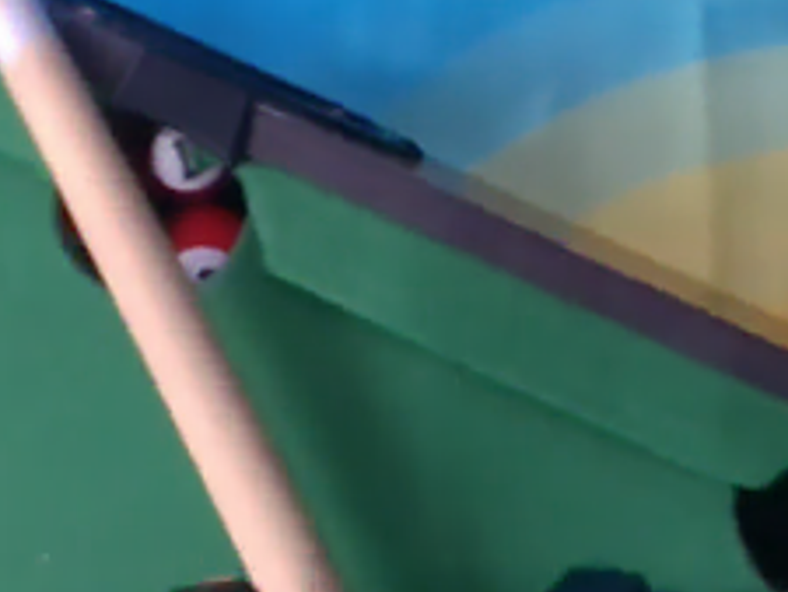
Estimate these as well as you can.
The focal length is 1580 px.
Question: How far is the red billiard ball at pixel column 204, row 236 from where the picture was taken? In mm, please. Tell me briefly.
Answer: The depth is 321 mm.

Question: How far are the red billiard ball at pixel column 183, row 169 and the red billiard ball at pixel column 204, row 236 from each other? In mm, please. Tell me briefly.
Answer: roughly 14 mm

